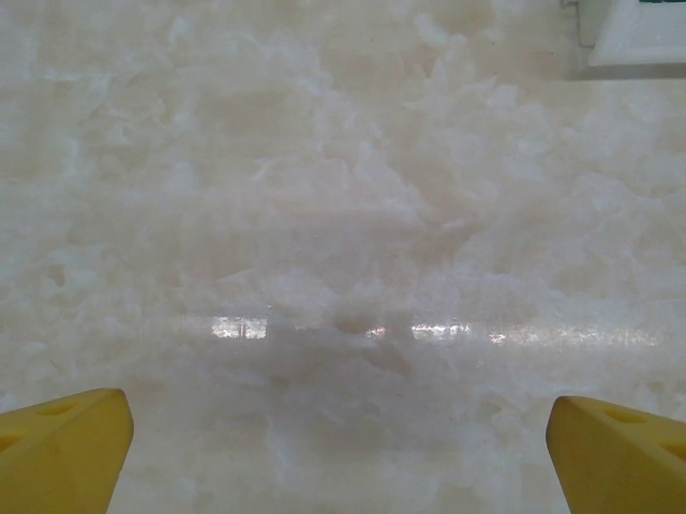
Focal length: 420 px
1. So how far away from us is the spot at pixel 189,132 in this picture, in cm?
The spot at pixel 189,132 sits 25.6 cm from the camera.
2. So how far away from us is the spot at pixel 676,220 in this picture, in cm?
The spot at pixel 676,220 sits 24.8 cm from the camera.
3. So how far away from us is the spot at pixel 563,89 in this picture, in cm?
The spot at pixel 563,89 sits 25.5 cm from the camera.
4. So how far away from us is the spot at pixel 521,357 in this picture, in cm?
The spot at pixel 521,357 sits 24.2 cm from the camera.
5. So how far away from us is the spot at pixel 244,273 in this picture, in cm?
The spot at pixel 244,273 sits 24.8 cm from the camera.
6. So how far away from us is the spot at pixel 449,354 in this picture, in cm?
The spot at pixel 449,354 sits 24.3 cm from the camera.
